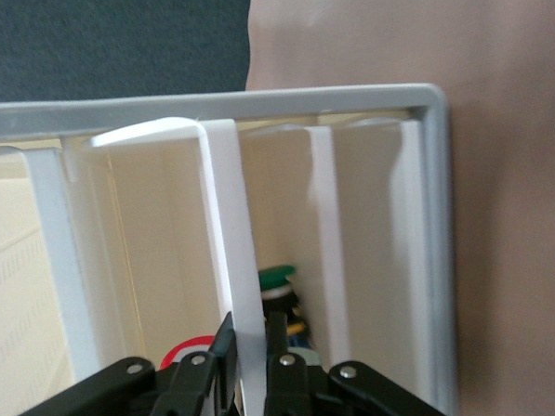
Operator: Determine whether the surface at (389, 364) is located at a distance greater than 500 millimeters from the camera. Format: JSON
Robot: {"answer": false}
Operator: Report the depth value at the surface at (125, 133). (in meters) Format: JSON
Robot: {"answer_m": 0.156}
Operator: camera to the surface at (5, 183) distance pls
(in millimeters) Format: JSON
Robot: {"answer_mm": 263}
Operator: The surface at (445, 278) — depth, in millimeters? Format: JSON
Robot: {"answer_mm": 234}
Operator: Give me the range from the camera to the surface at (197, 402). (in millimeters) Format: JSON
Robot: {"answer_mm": 90}
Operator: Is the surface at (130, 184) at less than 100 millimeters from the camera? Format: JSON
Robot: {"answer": false}
